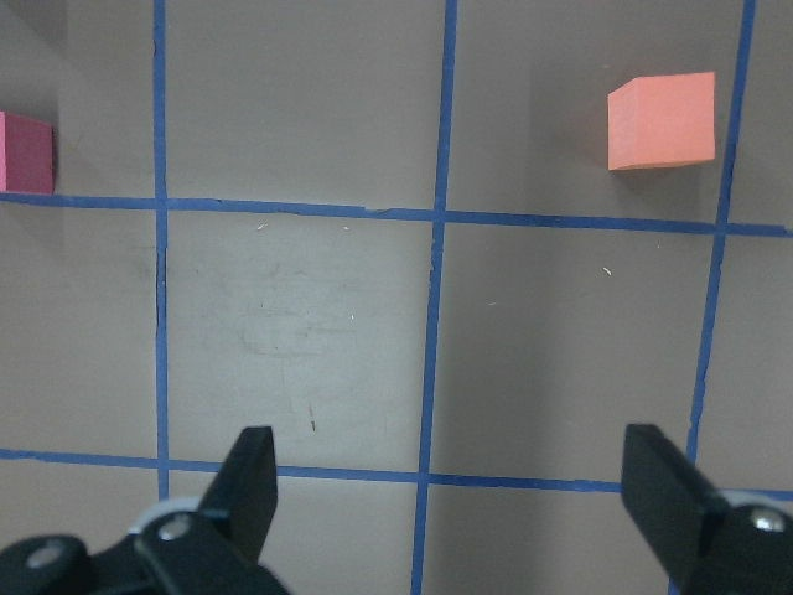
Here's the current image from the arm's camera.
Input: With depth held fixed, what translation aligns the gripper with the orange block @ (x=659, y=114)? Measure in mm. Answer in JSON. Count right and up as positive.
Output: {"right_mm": 167, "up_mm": 113}
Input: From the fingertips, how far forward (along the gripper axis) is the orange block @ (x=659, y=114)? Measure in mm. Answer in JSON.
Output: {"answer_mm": 298}
